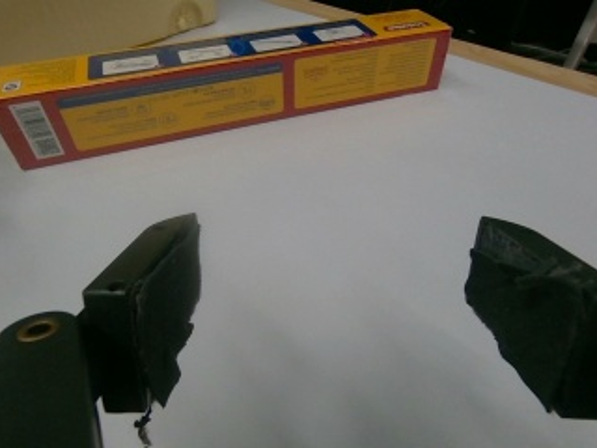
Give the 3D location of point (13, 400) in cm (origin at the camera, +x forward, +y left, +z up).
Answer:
(5.1, 3.6, -2.3)

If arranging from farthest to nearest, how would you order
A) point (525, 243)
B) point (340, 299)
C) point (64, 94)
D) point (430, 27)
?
1. point (430, 27)
2. point (64, 94)
3. point (340, 299)
4. point (525, 243)

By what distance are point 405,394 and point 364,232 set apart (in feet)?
0.309

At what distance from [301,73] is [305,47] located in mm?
19

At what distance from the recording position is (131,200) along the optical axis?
25.6 centimetres

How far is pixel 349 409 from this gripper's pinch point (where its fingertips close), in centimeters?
8.8

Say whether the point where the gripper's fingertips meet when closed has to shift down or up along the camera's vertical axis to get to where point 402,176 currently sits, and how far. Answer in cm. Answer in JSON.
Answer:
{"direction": "up", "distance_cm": 3.8}

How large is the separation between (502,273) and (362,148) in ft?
0.717

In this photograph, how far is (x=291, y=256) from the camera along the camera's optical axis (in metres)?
0.223

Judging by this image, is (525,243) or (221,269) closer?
(525,243)

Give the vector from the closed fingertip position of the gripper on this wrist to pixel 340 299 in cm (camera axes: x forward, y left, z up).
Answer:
(9.1, -1.3, -3.1)

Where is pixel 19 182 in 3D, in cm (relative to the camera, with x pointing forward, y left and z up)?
(27.0, 18.8, 2.8)

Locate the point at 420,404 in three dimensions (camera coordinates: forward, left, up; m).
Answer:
(0.167, -0.050, -0.074)

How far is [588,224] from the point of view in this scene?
241 mm

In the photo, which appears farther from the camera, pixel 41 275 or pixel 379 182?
pixel 379 182

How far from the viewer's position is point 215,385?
172mm

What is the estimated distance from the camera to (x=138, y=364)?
2.75 inches

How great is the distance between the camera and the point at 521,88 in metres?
0.362

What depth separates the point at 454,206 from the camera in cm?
25.2

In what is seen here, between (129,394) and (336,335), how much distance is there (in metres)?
0.129

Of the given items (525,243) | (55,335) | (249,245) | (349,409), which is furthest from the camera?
(249,245)

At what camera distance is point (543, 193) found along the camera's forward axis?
26.1 centimetres

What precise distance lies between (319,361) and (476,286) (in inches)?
3.92

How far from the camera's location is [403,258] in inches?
8.75

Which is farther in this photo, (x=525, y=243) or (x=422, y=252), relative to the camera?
(x=422, y=252)

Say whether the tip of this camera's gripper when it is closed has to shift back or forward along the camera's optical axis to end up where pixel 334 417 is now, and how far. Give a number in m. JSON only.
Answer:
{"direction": "forward", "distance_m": 0.051}

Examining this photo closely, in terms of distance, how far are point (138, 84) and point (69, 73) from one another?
0.153ft
